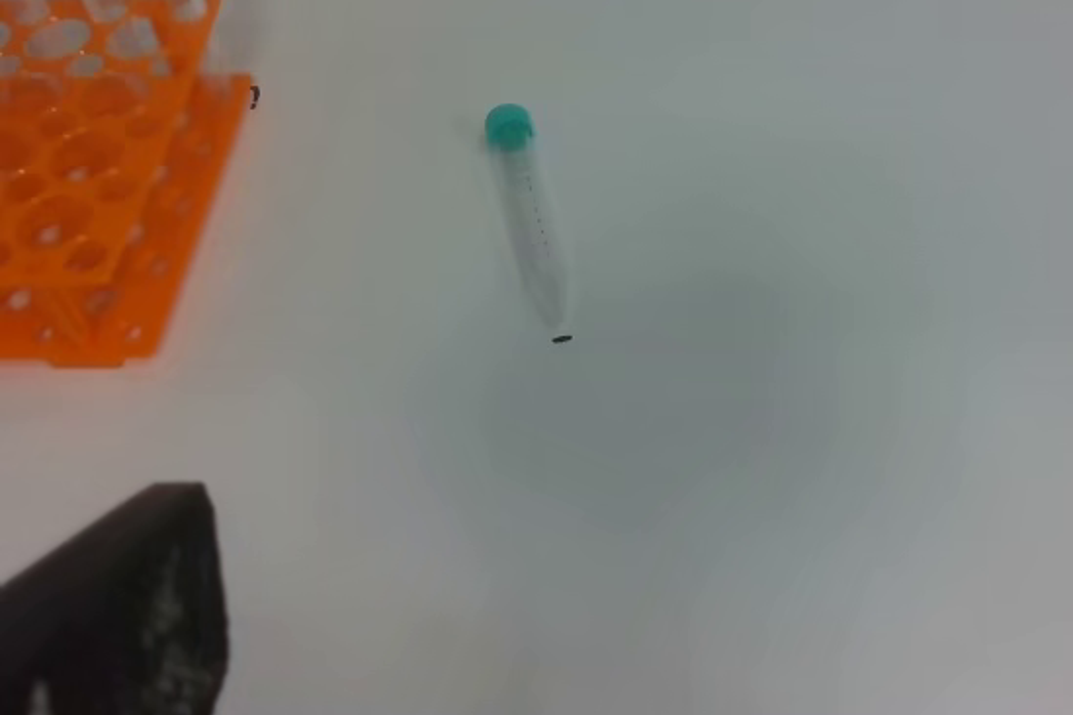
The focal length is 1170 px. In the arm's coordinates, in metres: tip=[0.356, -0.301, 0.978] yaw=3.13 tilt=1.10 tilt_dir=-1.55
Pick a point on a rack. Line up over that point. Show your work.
Rack: pixel (88, 202)
Going straight down, the gripper lands: below the picture
Gap right in the picture: about -0.220 m
Gap up in the picture: about 0.260 m
Picture right, in the arm's axes = (cos(yaw), sin(yaw)) = (cos(3.13), sin(3.13)) = (-1.000, 0.012)
Picture up, in the arm's axes = (-sin(yaw), cos(yaw)) = (-0.012, -1.000)
Move = gap right * picture right + gap up * picture up = -0.220 * (-1.000, 0.012) + 0.260 * (-0.012, -1.000) = (0.217, -0.263) m
Target = tip + move = (0.356, -0.301) + (0.217, -0.263) = (0.573, -0.564) m
Length of the move = sqrt(0.217^2 + (-0.263)^2) = 0.341 m
Lined up already (within 0.02 m)? 0.341 >= 0.02, so no
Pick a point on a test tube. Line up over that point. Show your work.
Test tube: pixel (530, 227)
Going straight down, the gripper lands: below the picture
Gap right in the picture: about -0.058 m
Gap up in the picture: about 0.284 m
Picture right, in the arm's axes = (cos(yaw), sin(yaw)) = (cos(3.13), sin(3.13)) = (-1.000, 0.012)
Picture up, in the arm's axes = (-sin(yaw), cos(yaw)) = (-0.012, -1.000)
Move = gap right * picture right + gap up * picture up = -0.058 * (-1.000, 0.012) + 0.284 * (-0.012, -1.000) = (0.055, -0.285) m
Target = tip + move = (0.356, -0.301) + (0.055, -0.285) = (0.411, -0.586) m
Length of the move = sqrt(0.055^2 + (-0.285)^2) = 0.290 m
Lined up already (within 0.02 m)? 0.290 >= 0.02, so no
